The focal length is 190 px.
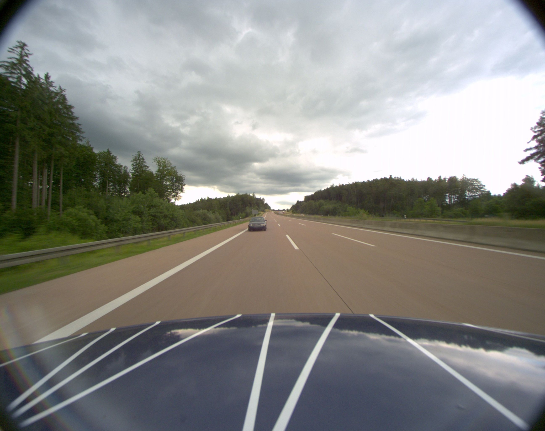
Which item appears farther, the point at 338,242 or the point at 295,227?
the point at 295,227

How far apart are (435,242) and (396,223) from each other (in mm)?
4502

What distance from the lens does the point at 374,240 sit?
11227mm

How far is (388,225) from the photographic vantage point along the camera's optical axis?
1553cm

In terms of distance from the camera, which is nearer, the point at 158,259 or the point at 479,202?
the point at 158,259

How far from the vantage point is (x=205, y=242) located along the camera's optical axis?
12.2 meters

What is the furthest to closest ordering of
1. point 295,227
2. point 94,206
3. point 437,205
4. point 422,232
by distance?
point 437,205 → point 94,206 → point 295,227 → point 422,232

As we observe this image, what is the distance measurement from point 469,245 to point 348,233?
24.3 ft

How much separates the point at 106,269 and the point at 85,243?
8525mm

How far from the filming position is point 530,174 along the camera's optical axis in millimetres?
42970

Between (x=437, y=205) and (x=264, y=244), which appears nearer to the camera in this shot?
(x=264, y=244)

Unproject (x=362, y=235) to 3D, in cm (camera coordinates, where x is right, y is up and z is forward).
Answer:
(651, -128, 1399)

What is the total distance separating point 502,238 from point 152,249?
1558 centimetres

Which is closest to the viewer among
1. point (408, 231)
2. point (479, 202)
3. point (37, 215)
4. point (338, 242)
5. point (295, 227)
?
point (338, 242)

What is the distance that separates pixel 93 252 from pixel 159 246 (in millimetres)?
3661

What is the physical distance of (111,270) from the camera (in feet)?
20.7

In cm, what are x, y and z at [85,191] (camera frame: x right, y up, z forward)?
(-6430, 886, 6543)

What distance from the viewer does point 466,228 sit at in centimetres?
923

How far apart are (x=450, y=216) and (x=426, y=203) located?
26.1ft

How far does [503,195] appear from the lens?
154ft

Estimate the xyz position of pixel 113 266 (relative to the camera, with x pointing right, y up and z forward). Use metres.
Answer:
(-5.67, -1.74, 6.78)

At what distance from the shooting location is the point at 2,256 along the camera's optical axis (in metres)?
7.32

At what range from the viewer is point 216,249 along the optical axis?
31.5 ft
